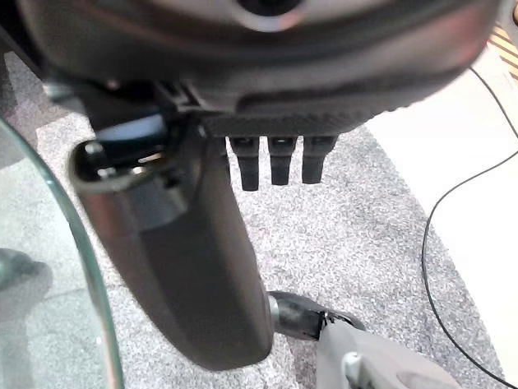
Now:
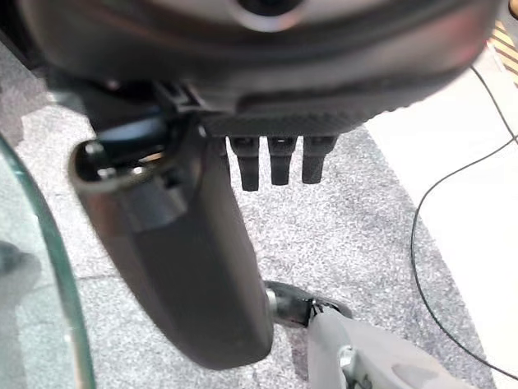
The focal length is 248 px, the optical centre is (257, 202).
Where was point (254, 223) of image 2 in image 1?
[264, 232]
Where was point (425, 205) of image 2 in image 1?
[437, 213]
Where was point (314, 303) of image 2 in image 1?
[326, 315]
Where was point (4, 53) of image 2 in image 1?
[20, 67]
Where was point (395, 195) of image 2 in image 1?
[405, 204]
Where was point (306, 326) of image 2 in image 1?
[317, 338]
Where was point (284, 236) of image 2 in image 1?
[295, 245]
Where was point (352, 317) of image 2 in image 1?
[364, 329]
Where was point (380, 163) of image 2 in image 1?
[390, 172]
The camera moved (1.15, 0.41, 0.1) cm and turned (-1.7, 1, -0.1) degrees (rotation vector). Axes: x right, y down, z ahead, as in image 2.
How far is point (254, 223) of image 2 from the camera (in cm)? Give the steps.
Same point in image 1: (264, 232)
Lens distortion: small
Corrected for the turn = (264, 232) rotated by (1.7, -1, 0.1) degrees = (260, 225)
Disparity in x = 260 - 254 = 6 px, too small to triangulate
Depth by eye ≈ 49.3 cm
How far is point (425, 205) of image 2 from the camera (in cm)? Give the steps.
Same point in image 1: (437, 213)
Lens distortion: small
Corrected for the turn = (437, 213) rotated by (1.7, -1, 0.1) degrees = (430, 206)
Disparity in x = 430 - 425 = 5 px, too small to triangulate
Depth by eye ≈ 52.9 cm
